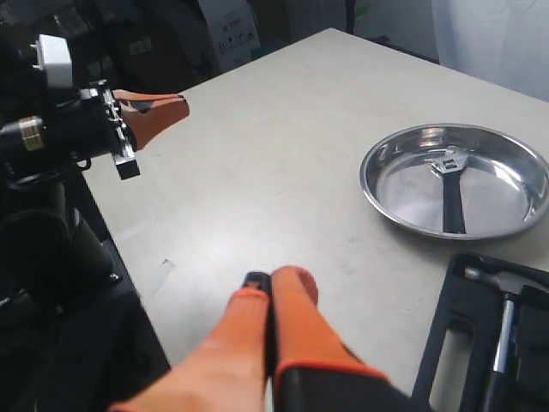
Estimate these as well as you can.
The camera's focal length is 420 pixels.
Distance from the point at (129, 154) to the bowl at pixel (403, 184), in inches? Leave out the unit. -> 15.1
Which of these is closer to the viewer: the bowl at pixel (403, 184) or the point at (129, 154)? -> point at (129, 154)
Camera-to-point at (322, 129) range, in inches? Leave out the unit. -> 30.3
Which is further off, the point at (436, 152) or the point at (521, 365)? -> point at (436, 152)
How far off is the point at (139, 86) from whoever took this picture, in inches? Leave out the unit. -> 86.8
depth check: the point at (87, 263) vs the point at (106, 37), which is farther -> point at (106, 37)
Find the real distance, not the image one, between the point at (139, 86) and the point at (106, 37). Use inches. Leave out the unit. -> 11.0
